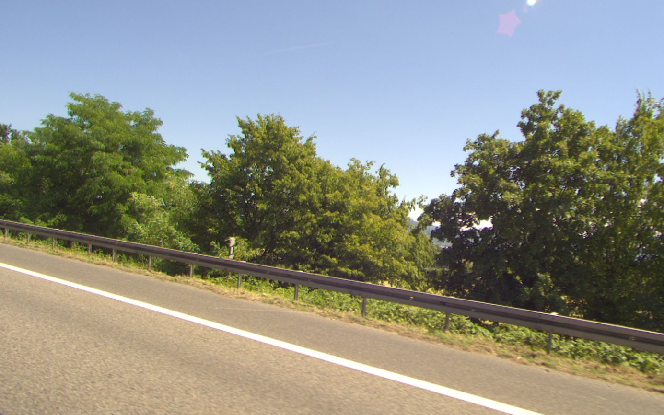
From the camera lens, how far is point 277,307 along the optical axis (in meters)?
10.6

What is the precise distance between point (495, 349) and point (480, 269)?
4.72m

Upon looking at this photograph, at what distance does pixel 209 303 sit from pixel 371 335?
11.9 feet

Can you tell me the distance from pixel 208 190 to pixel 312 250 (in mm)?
4574

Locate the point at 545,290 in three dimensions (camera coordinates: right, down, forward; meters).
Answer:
(5.66, 2.09, 12.01)

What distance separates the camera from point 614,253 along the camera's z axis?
526 inches

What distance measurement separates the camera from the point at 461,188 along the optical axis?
16413 mm

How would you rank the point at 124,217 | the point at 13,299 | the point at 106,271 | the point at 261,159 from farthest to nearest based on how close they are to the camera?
the point at 124,217
the point at 261,159
the point at 106,271
the point at 13,299

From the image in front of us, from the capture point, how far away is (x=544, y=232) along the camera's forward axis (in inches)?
493

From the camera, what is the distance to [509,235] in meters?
12.7

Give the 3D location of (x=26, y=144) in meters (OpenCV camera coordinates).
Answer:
(-17.98, -3.50, 30.06)

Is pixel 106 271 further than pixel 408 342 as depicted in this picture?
Yes

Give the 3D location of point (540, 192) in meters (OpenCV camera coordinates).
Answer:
(5.63, -0.39, 12.42)

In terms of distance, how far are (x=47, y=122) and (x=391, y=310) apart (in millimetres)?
25139

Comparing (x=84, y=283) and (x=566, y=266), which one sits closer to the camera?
(x=84, y=283)

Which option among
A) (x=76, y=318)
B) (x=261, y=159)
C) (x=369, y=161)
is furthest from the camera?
(x=369, y=161)

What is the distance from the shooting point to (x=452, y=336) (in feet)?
29.6

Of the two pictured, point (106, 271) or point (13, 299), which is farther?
point (106, 271)

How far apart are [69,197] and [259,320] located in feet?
80.0

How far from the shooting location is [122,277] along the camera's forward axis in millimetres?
12992

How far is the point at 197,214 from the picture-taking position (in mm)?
19016

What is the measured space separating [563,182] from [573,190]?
124cm

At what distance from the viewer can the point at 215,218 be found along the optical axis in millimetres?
18501
